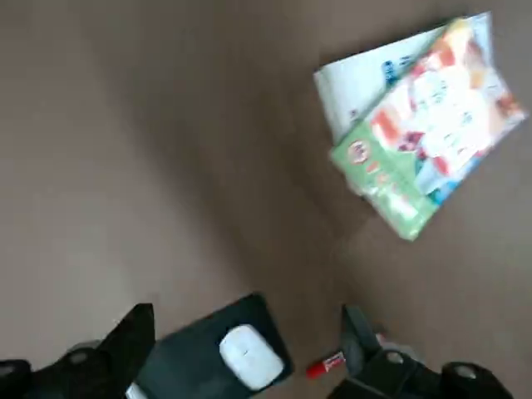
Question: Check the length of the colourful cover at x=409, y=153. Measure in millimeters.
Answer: About 252 mm

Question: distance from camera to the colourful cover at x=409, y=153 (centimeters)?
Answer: About 43.1 cm

